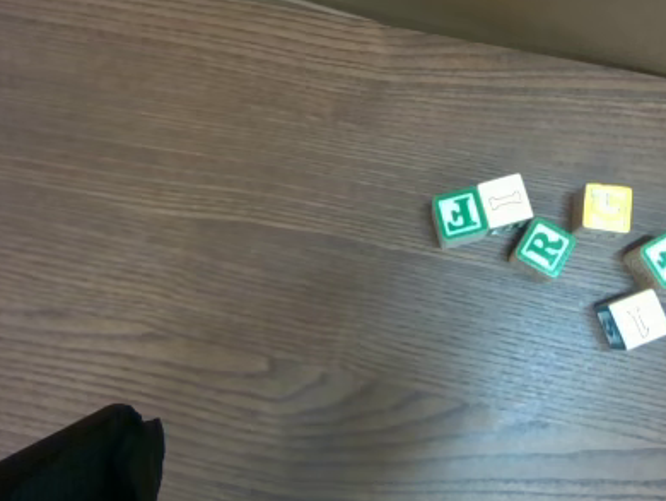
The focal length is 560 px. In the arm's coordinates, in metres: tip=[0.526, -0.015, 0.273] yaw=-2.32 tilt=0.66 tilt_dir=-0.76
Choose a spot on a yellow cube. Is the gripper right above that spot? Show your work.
Yellow cube: at (603, 200)
Spot straight below the gripper: (410, 380)
Gap right in the picture ≈ 0.123 m
Gap up in the picture ≈ 0.114 m
Picture right, in the arm's axes = (cos(yaw), sin(yaw)) = (cos(-2.32), sin(-2.32)) = (-0.681, -0.732)
Picture up, in the arm's axes = (-sin(yaw), cos(yaw)) = (0.732, -0.681)
Move = gap right × picture right + gap up × picture up = 0.123 × (-0.681, -0.732) + 0.114 × (0.732, -0.681) = (0.000, -0.168) m
New position = tip + move = (0.526, -0.015) + (0.000, -0.168) = (0.526, -0.183) m
Distance to move = √(0.000² + (-0.168)²) = 0.168 m
Lined up (within 0.02 m)? 0.168 ≥ 0.02, so no
